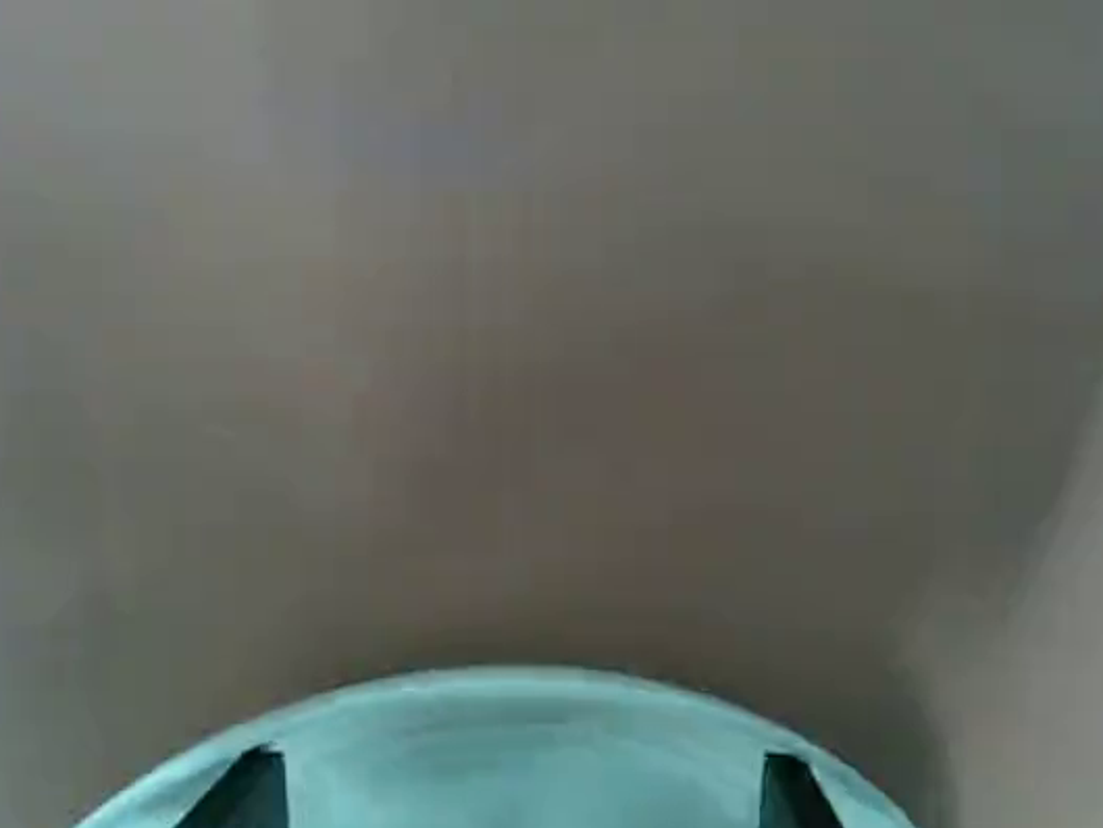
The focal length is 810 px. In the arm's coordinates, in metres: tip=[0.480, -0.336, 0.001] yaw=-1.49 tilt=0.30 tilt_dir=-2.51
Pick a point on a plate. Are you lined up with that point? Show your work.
Plate: at (527, 791)
Where the gripper would land: (529, 764)
Offset right in the picture ≈ 0.000 m
Offset up in the picture ≈ -0.005 m
Picture right, in the arm's axes = (cos(yaw), sin(yaw)) = (cos(-1.49), sin(-1.49)) = (0.081, -0.997)
Picture up, in the arm's axes = (-sin(yaw), cos(yaw)) = (0.997, 0.081)
Move = offset right × picture right + offset up × picture up = 0.000 × (0.081, -0.997) + (-0.005) × (0.997, 0.081) = (-0.005, 0.000) m
Target = tip + move = (0.480, -0.336) + (-0.005, 0.000) = (0.475, -0.336) m
Length of the move = √((-0.005)² + 0.000²) = 0.005 m
Lined up (within 0.02 m)? 0.005 < 0.02, so yes
